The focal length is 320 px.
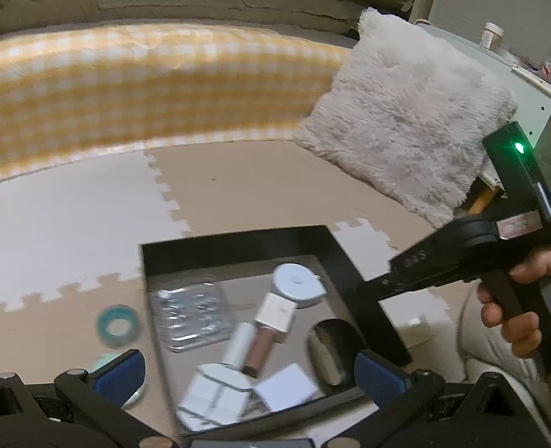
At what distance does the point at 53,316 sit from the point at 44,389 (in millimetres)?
244

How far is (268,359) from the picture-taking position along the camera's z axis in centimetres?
27.7

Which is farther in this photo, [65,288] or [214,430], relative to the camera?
[65,288]

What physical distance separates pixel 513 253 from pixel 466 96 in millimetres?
453

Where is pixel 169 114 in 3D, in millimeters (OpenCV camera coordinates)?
(-180, -199, 520)

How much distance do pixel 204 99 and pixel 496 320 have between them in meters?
0.532

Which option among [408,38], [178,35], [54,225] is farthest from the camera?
[408,38]

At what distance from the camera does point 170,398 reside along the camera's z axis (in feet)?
0.697

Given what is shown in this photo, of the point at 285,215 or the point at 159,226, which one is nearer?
the point at 159,226

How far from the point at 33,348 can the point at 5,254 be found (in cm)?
15.7

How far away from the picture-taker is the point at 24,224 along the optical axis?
0.339 metres

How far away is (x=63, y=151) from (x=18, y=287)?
0.946 ft

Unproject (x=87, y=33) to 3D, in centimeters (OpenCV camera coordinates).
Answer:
(-27.1, -30.8, 36.0)

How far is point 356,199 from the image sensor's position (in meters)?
0.555

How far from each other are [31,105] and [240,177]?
368 millimetres

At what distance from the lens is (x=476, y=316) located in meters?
0.333

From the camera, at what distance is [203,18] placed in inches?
51.86

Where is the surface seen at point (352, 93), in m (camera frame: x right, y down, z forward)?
(0.154, -0.263, 0.584)

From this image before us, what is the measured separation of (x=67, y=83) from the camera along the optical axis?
0.369 m

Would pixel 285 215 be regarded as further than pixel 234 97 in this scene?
No

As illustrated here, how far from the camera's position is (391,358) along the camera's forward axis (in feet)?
0.837

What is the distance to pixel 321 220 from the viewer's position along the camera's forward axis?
1.563 feet

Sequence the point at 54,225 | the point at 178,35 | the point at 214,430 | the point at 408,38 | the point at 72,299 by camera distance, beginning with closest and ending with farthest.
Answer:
the point at 214,430 < the point at 72,299 < the point at 54,225 < the point at 178,35 < the point at 408,38
